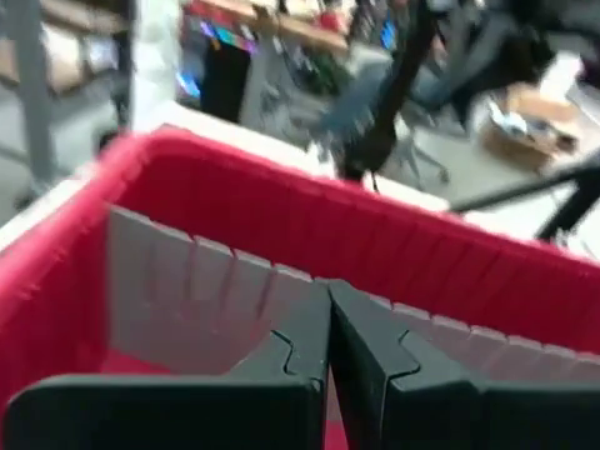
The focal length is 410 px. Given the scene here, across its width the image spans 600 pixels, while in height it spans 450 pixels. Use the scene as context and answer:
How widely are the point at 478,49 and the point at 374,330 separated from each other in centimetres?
32.1

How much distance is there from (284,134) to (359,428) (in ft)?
9.01

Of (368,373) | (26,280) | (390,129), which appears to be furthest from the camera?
(390,129)

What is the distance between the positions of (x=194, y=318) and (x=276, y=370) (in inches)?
12.29

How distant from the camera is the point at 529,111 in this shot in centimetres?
319.3

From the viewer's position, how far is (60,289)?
290 millimetres

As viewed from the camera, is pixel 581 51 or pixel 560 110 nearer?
pixel 581 51

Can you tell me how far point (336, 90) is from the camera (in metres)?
3.29

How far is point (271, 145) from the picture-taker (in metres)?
0.87

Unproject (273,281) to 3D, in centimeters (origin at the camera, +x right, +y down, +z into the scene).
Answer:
(-2.2, 4.5, 32.2)

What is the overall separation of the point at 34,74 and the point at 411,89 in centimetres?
121.5

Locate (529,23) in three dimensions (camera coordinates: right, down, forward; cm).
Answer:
(16.9, -14.9, 29.9)

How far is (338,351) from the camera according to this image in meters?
0.09

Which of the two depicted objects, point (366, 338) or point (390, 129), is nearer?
point (366, 338)

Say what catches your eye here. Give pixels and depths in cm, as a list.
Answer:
- divider (203, 288): 33.6 cm
- bin (264, 175): 38.7 cm

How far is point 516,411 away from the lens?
35 mm

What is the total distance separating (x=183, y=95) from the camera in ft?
8.60

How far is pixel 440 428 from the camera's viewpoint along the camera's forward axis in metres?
0.04
